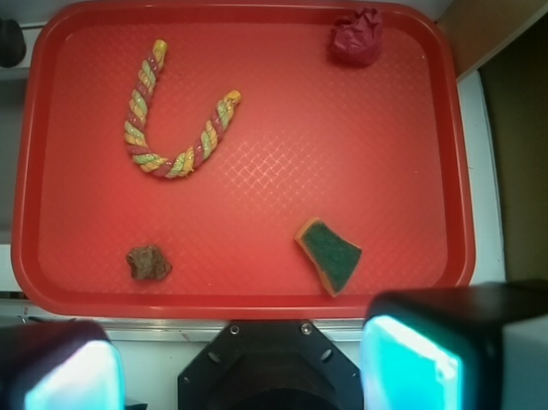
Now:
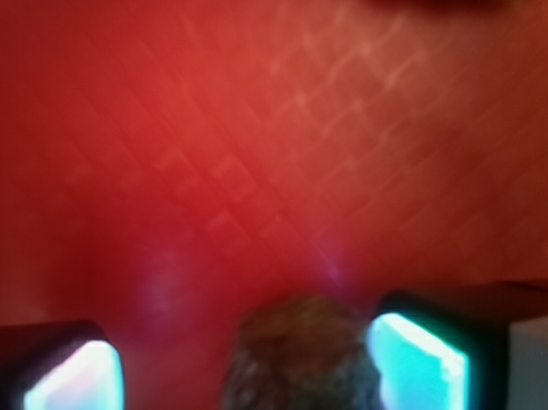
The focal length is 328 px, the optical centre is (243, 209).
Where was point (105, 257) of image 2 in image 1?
[100, 247]
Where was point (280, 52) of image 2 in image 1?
[136, 197]
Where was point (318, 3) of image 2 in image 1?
[143, 186]
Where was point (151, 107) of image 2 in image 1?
[110, 211]
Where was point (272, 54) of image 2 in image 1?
[135, 197]
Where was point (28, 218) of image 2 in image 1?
[81, 240]
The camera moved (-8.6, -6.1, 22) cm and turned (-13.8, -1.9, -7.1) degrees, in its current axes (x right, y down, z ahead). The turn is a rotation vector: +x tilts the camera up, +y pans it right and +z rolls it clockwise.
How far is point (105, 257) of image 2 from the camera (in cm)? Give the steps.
Match in image 1: (100, 247)
Lens distortion: small
Without the rotation = (100, 247) rotated by (13.8, 1.9, 7.1) degrees = (113, 151)
Shift in y = 151 - 257 = -106 px
Pixels from centre = 151 - 209 = -58 px
Depth = (focal length * move down - pixels from centre * move ahead) / shift = (328 * (-6.1) - (-58) * 22) / (-106) = (-2000.8 - (-1276)) / (-106) = -724.8 / (-106) = 6.8 cm
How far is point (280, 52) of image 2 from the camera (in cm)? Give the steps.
Match in image 1: (136, 197)
Lens distortion: small
Without the rotation = (136, 197) rotated by (13.8, 1.9, 7.1) degrees = (151, 103)
Shift in x = 151 - 280 = -129 px
Pixels from centre = 151 - 243 = -92 px
Depth = (focal length * move right - pixels from centre * move ahead) / shift = (328 * (-8.6) - (-92) * 22) / (-129) = (-2820.8 - (-2024)) / (-129) = -796.8 / (-129) = 6.2 cm
